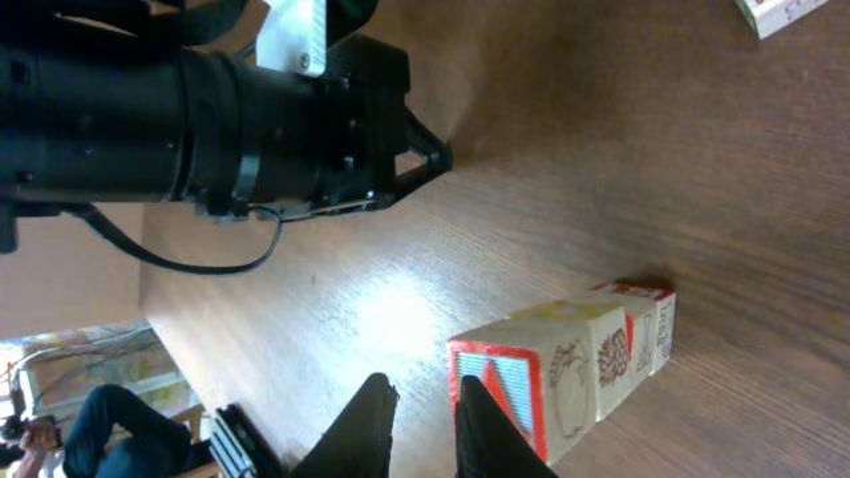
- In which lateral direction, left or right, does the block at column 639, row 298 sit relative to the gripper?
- In the photo, the block at column 639, row 298 is found to the right of the gripper.
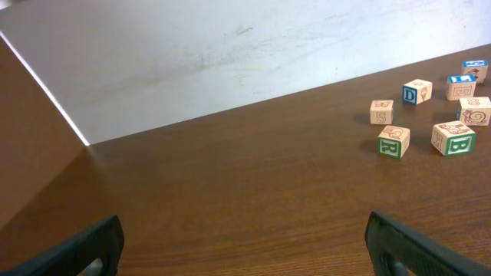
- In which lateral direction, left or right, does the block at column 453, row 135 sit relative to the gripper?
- In the photo, the block at column 453, row 135 is found to the right of the gripper.
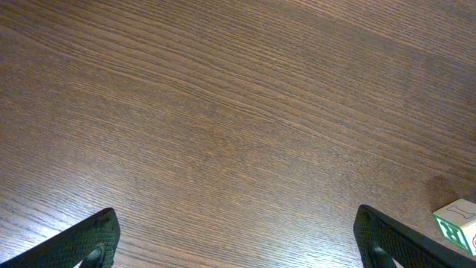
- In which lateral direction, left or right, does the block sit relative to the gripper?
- In the photo, the block is found to the right of the gripper.
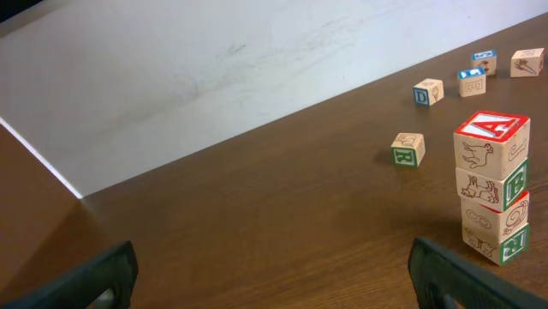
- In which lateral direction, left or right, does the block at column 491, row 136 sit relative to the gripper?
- In the photo, the block at column 491, row 136 is found to the right of the gripper.
